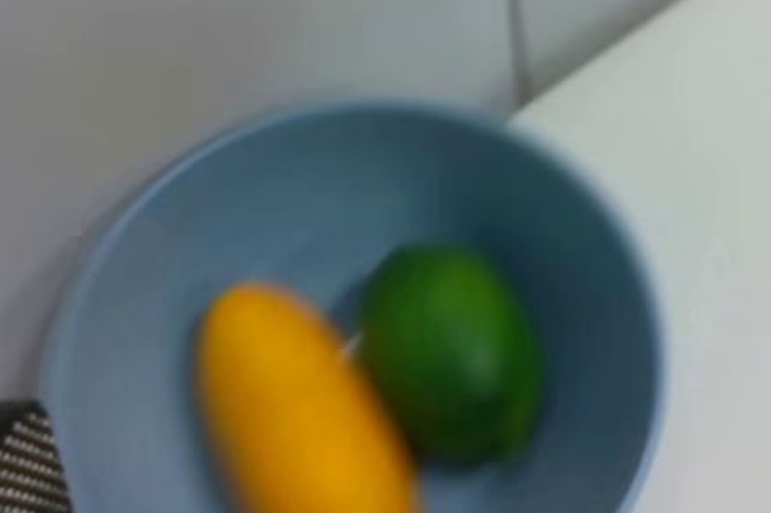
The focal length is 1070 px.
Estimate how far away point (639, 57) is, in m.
0.527
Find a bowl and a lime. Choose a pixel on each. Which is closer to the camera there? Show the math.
Bowl: pixel (299, 200), depth ~ 43.0 cm
Lime: pixel (449, 346), depth ~ 37.9 cm
Compare the depths: 37.9 < 43.0
Closer: lime
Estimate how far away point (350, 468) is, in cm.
34.4
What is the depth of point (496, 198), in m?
0.431
